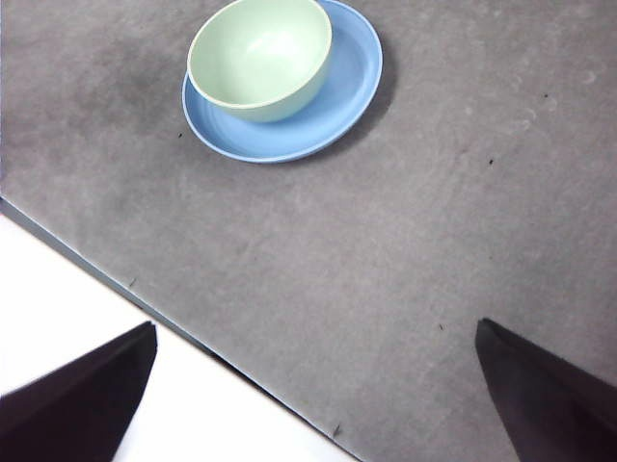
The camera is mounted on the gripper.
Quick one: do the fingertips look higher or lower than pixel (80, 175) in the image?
lower
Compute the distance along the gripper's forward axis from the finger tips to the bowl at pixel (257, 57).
37.7 centimeters
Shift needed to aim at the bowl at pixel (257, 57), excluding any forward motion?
left: 6.0 centimeters, up: 7.5 centimeters
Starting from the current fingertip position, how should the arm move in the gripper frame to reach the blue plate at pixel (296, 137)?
left: 1.9 centimeters, up: 0.6 centimeters, forward: 30.9 centimeters
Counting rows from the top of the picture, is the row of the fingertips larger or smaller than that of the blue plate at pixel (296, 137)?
larger
